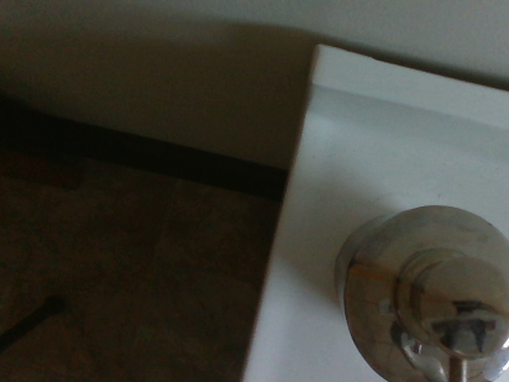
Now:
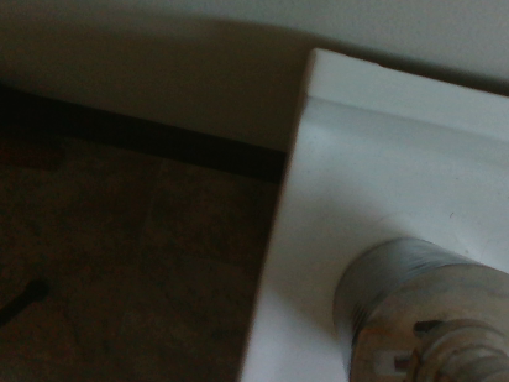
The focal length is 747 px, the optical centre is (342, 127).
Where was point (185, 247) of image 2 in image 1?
[197, 264]
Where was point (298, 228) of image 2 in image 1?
[304, 205]
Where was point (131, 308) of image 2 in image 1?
[144, 323]
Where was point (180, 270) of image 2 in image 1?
[192, 286]
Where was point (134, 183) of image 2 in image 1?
[149, 202]
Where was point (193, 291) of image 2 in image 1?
[204, 306]
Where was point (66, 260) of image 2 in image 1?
[82, 275]
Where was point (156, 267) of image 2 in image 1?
[169, 283]
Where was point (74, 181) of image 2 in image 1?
[92, 199]
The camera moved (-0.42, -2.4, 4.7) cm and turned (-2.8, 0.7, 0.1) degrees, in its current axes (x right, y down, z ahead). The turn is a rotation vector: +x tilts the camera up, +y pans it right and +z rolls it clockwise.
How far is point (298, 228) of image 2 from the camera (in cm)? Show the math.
Match in image 1: (304, 205)
Lens distortion: small
Corrected for the turn = (304, 205) rotated by (2.8, -0.7, -0.1) degrees = (295, 168)
Parallax in y = 168 − 228 = -60 px
Pixels from centre = 168 − 127 = 41 px
Depth = (focal length × move down − pixels from centre × move ahead) / parallax = (747 × (-2.4) − 41 × 4.7) / (-60) = (-1792.8 − 192.7) / (-60) = -1985.5 / (-60) = 33.1 cm
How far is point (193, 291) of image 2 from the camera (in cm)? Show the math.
Match in image 1: (204, 306)
Lens distortion: small
Corrected for the turn = (204, 306) rotated by (2.8, -0.7, -0.1) degrees = (196, 268)
Parallax in y = 268 − 291 = -23 px
Pixels from centre = 268 − 127 = 141 px
Depth = (focal length × move down − pixels from centre × move ahead) / parallax = (747 × (-2.4) − 141 × 4.7) / (-23) = (-1792.8 − 662.7) / (-23) = -2455.5 / (-23) = 106.8 cm
